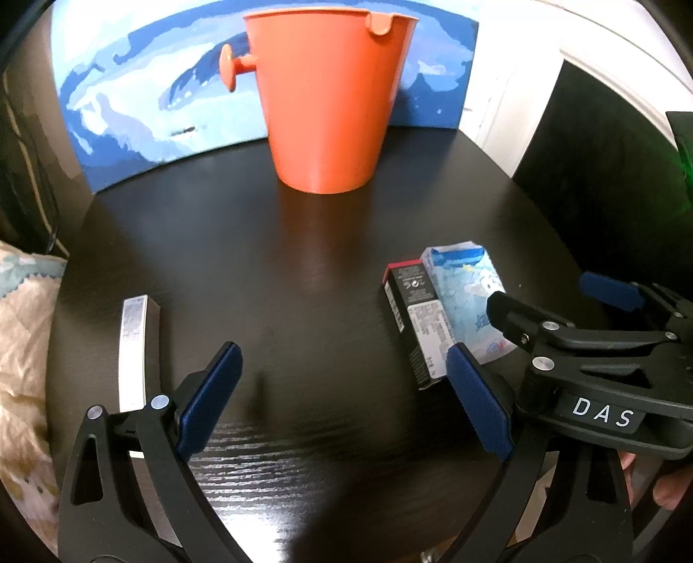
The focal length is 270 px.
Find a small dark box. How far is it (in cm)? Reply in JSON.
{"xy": [422, 321], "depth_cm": 13.0}
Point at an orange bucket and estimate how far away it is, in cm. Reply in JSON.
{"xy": [328, 67], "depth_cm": 11.4}
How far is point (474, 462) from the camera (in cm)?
10.6
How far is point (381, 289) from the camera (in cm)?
16.3
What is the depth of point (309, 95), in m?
0.13
